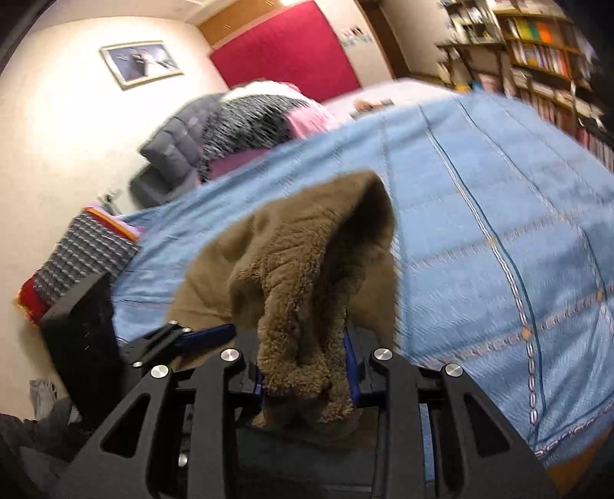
What is the depth value of the blue bedspread at pixel (499, 215), in metres? 0.244
What is the depth value of the surface at (159, 129), in metres? 1.304
What is the depth value of the surface at (140, 81), in metres? 1.298
